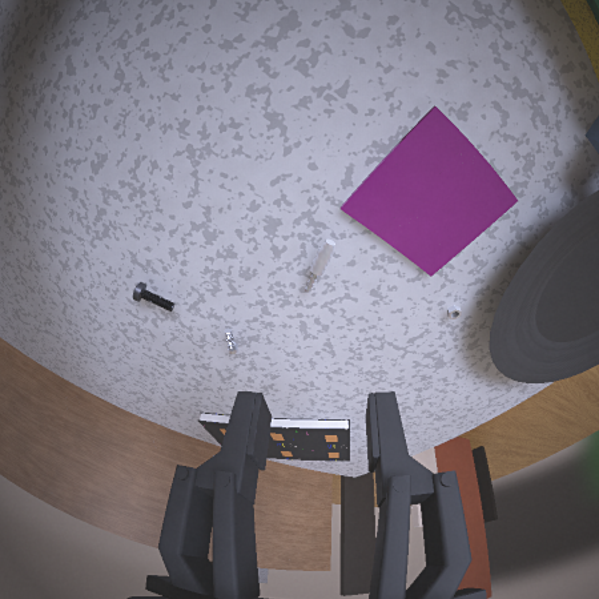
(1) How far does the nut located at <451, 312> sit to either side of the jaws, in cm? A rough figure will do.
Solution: Right: 9 cm.
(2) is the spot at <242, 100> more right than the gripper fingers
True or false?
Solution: False.
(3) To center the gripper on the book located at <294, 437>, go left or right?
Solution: Left.
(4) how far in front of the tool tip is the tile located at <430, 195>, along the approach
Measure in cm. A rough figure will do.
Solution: About 10 cm.
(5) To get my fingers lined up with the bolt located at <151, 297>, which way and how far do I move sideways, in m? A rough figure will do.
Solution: Left: 0.13 m.
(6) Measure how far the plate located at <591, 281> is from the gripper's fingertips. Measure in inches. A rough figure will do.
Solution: About 9 in.
